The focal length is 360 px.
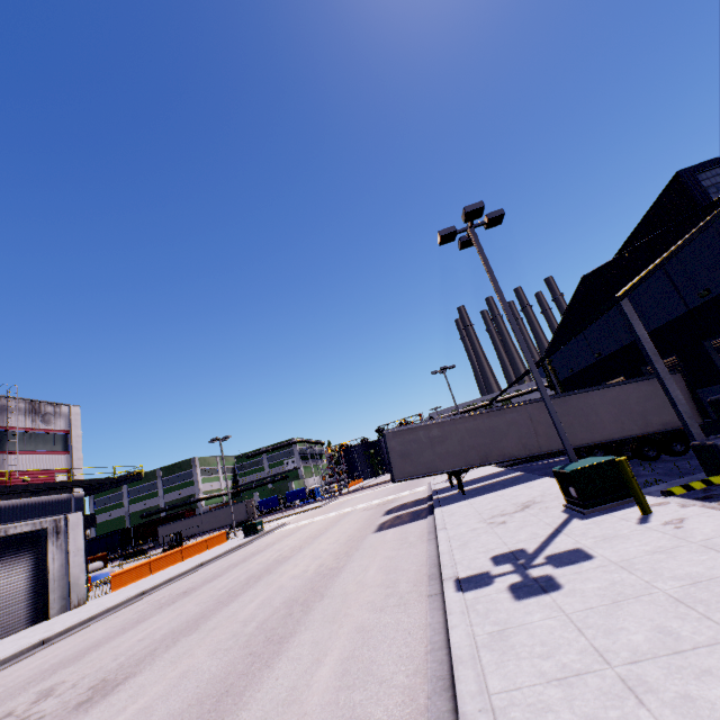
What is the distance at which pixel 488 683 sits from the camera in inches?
154

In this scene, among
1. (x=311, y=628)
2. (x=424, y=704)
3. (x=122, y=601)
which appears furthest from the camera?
(x=122, y=601)

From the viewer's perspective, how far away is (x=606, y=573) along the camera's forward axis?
18.4 feet

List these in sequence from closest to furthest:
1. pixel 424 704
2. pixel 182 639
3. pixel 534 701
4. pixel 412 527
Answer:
pixel 534 701
pixel 424 704
pixel 182 639
pixel 412 527

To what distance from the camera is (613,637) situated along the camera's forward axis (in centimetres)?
406

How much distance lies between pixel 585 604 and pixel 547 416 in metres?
15.3

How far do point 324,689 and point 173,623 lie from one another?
8.83 m

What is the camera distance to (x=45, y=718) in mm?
7105

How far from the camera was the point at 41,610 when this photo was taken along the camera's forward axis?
59.2 feet

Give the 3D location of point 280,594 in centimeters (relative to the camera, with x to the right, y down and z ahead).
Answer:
(-243, 719, 1104)

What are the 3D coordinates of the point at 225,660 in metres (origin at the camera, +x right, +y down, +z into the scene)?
(-2.72, 6.10, 7.29)

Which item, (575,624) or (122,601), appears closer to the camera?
(575,624)

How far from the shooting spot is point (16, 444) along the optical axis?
2667 cm

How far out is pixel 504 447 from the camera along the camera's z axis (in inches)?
734

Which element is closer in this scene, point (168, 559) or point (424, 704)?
point (424, 704)

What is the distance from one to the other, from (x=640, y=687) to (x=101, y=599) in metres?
25.8

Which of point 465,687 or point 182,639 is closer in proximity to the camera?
point 465,687

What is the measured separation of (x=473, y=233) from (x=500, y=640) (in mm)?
12123

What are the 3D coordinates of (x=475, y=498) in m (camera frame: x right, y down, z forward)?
(5.22, 6.29, 16.30)

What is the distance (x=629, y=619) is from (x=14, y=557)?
25.1 meters

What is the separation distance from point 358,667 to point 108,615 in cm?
1640

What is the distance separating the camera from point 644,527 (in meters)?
7.04

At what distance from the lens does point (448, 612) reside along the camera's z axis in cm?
582
